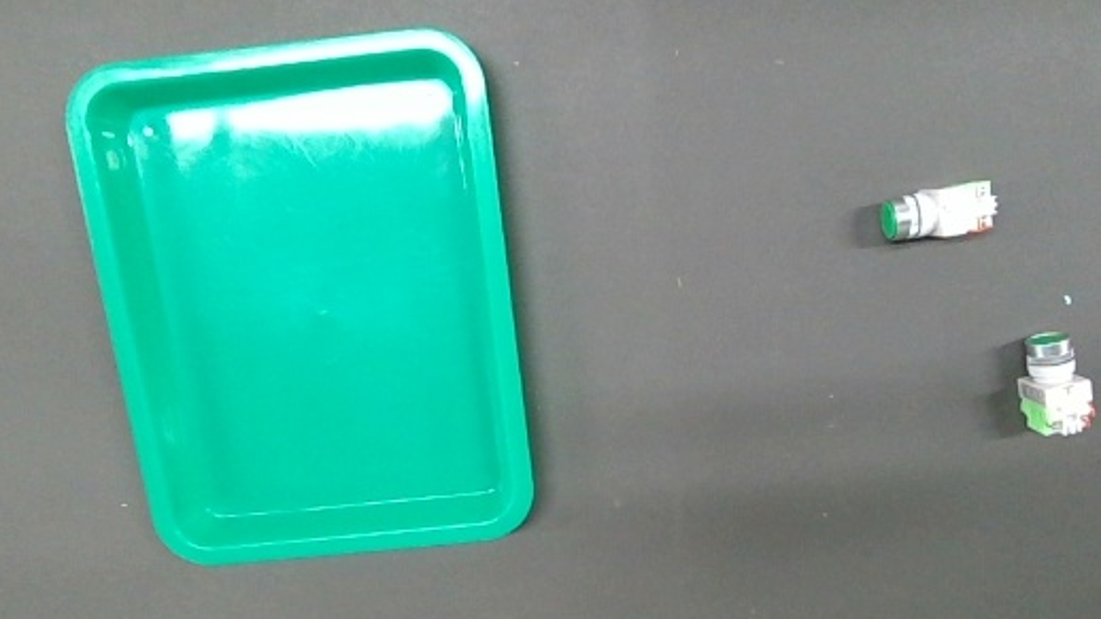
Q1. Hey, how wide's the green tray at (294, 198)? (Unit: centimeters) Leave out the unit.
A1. 26.2

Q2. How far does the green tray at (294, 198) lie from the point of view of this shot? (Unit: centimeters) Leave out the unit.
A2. 54.4

